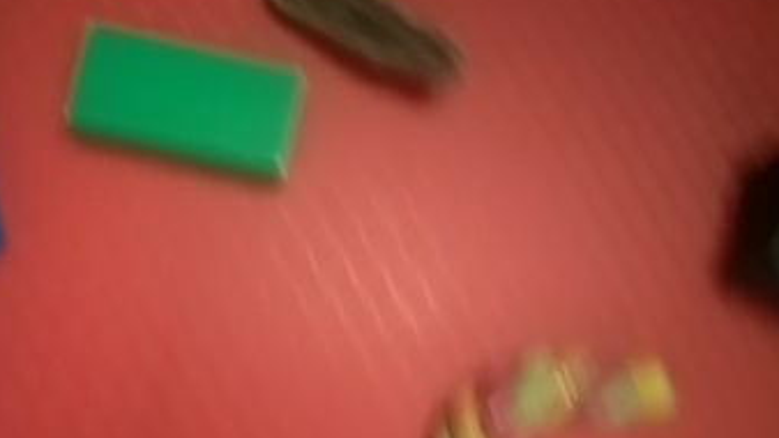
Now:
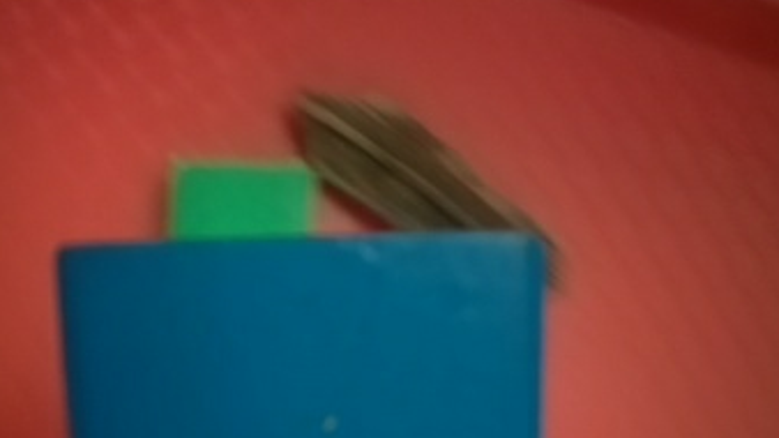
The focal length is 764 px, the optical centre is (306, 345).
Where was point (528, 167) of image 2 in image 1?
[448, 7]
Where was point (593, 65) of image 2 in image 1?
out of view
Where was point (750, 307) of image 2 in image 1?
[628, 129]
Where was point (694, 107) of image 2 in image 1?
out of view
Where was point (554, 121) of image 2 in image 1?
out of view
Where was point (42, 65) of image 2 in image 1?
out of view
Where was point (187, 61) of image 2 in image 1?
out of view
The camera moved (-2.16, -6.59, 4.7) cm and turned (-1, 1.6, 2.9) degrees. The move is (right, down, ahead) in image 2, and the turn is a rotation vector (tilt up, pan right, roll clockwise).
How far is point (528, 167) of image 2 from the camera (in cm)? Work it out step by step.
Match in image 1: (448, 7)
Lens distortion: small
Without the rotation = (448, 7) rotated by (1, -1.6, -2.9) degrees = (409, -14)
Parallax in y = -14 - 167 = -181 px
Pixels from centre = -14 - 345 = -359 px
Depth = (focal length * move down - pixels from centre * move ahead) / parallax = (764 * (-6.59) - (-359) * 4.7) / (-181) = (-5034.76 - (-1687.3)) / (-181) = -3347.46 / (-181) = 18.5 cm
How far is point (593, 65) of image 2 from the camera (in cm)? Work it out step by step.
Match in image 1: out of view, so can't triangulate
Estimated depth ~ 18.3 cm
